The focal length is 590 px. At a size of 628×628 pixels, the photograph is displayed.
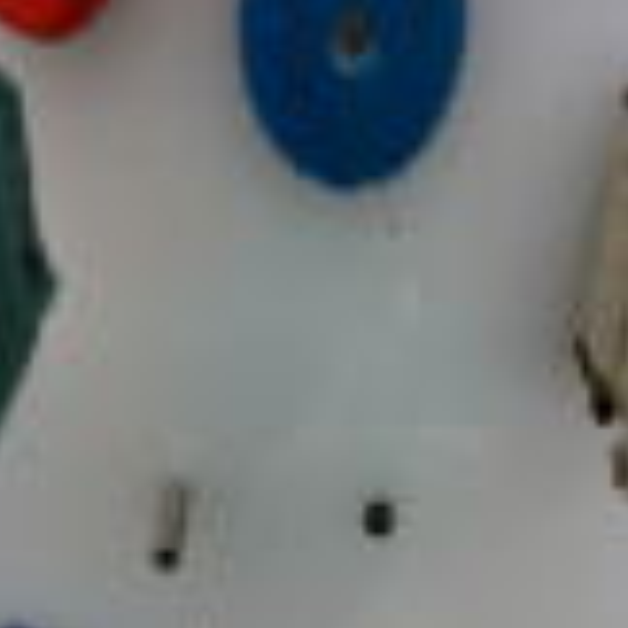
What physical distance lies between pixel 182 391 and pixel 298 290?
83 millimetres

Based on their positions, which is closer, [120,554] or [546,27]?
[546,27]

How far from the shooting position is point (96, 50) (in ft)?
0.82

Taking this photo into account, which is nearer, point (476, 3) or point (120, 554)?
point (476, 3)

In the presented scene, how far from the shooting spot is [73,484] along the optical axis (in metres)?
0.33

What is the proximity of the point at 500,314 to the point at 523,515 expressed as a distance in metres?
0.12

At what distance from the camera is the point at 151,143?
26.1 cm

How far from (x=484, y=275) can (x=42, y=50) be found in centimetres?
24.0

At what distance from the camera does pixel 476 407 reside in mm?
296

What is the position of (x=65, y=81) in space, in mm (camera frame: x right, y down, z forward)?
(-119, -112, 258)

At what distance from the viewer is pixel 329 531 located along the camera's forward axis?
323mm

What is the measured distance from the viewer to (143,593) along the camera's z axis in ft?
1.16

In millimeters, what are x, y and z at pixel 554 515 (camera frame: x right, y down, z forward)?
(139, 117, 314)

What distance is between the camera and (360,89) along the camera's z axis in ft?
0.78

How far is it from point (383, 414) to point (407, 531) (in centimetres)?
7.7

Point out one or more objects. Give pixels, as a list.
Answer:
- blue gear (352, 81)
- red gear (42, 11)

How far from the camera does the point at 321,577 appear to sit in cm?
33.6
